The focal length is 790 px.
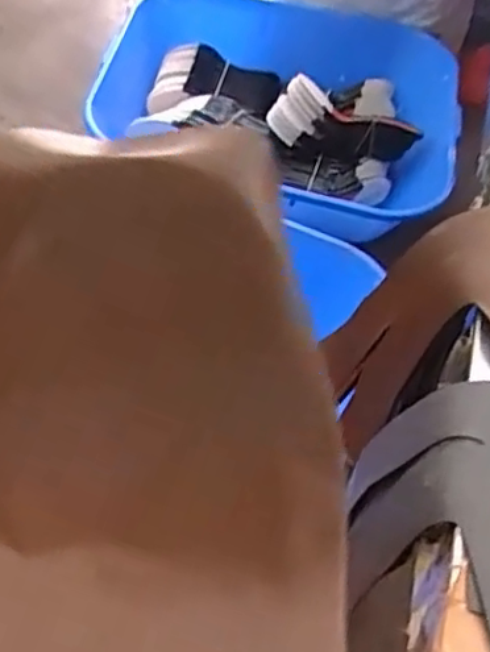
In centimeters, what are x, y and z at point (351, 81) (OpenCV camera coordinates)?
(21.2, -49.6, 160.2)

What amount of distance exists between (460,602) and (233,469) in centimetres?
15.3

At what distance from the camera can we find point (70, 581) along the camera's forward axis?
0.594 ft

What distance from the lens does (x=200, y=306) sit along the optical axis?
19.1 centimetres

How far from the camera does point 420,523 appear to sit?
34.4 centimetres

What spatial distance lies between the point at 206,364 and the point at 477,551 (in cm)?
17.5

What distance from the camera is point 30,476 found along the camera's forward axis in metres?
0.187

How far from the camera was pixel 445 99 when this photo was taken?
4.672 ft

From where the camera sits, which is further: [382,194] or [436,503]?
[382,194]

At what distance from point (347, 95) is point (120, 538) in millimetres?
1450

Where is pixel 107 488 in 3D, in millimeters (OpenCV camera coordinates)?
(-33, 38, 189)

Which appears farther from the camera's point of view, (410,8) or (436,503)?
(410,8)

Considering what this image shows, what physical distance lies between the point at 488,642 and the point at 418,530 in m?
0.058

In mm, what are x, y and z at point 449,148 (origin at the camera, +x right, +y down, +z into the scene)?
(336, -295, 1325)

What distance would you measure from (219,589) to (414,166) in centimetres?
124.8

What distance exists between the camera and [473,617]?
29.9cm

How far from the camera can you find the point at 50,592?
0.179 metres

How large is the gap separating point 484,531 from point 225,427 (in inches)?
6.70

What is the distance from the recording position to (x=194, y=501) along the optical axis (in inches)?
7.45

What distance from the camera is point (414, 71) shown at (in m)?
1.478
